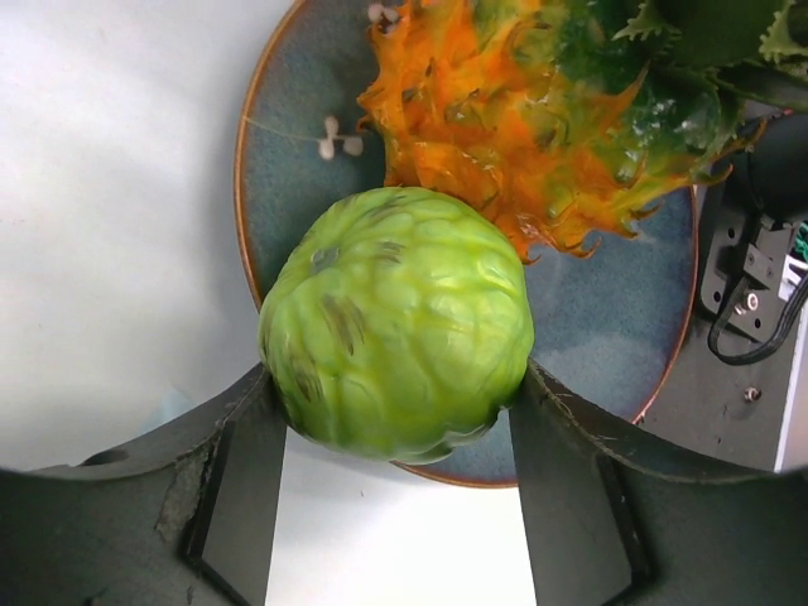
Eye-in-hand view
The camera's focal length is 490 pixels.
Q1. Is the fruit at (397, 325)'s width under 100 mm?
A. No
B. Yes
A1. B

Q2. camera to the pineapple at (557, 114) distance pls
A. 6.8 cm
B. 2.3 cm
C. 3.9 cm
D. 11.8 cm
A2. D

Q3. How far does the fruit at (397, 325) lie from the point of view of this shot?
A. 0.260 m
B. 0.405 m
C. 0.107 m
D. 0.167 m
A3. C

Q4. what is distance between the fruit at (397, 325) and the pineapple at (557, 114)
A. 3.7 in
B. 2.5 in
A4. B

